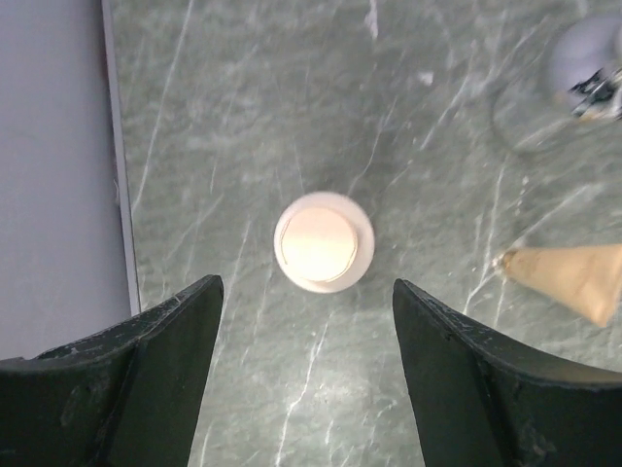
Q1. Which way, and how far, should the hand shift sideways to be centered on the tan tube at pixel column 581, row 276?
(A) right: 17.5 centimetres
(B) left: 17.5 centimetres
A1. A

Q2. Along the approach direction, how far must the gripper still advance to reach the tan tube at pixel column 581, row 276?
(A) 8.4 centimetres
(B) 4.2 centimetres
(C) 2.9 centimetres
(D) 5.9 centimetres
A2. D

